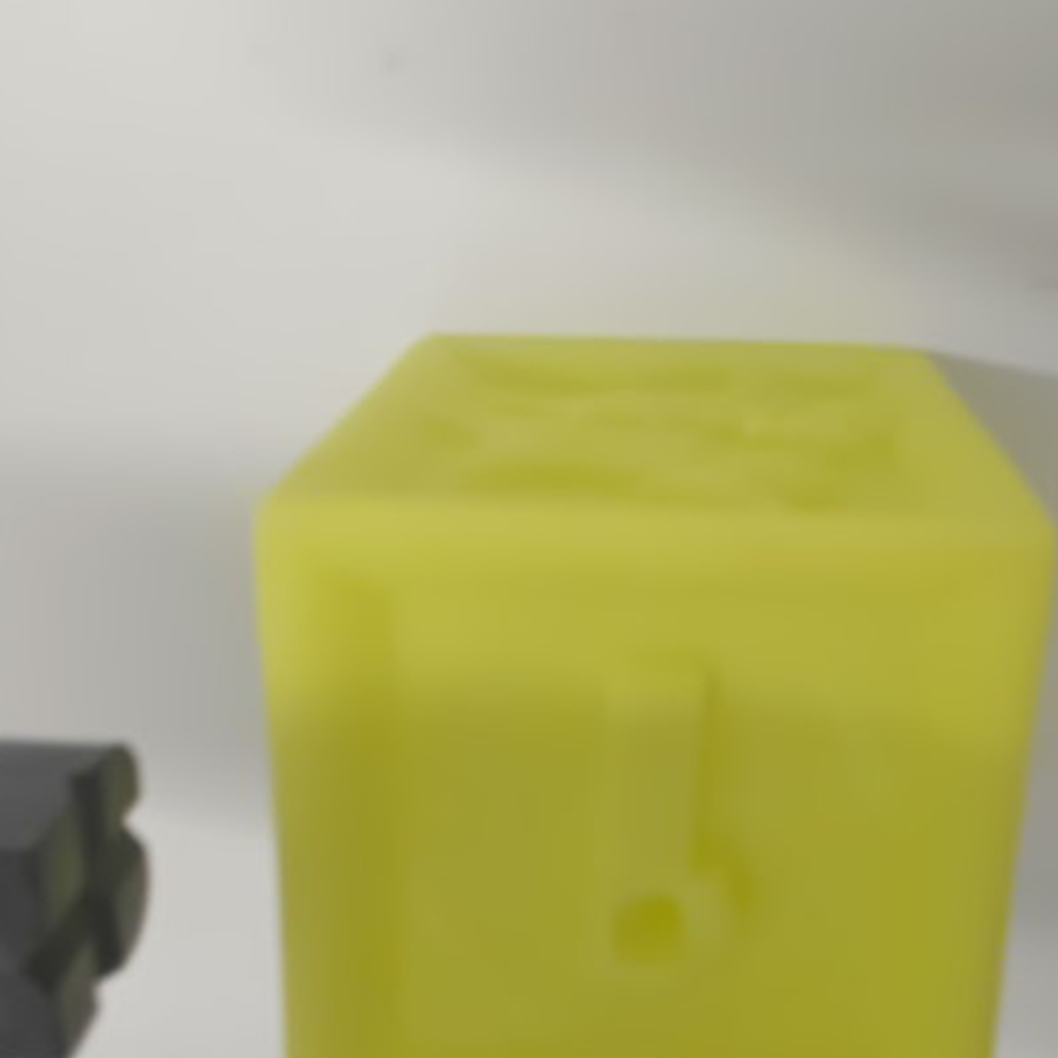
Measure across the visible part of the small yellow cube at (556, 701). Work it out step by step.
True size ≈ 5.5 cm
Endpoints: (270, 701), (1032, 701)
Size in pixels = 1032 - 270 = 762 px
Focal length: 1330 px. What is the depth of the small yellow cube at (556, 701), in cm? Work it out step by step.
Depth = focal length * true size / size in pixels = 1330 * 5.5 / 762 = 9.6 cm
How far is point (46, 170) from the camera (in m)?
0.133
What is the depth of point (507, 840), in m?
0.100
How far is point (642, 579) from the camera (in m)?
0.094
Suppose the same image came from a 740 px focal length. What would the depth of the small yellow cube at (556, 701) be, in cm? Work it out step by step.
Depth = focal length * true size / size in pixels = 740 * 5.5 / 762 = 5.3 cm
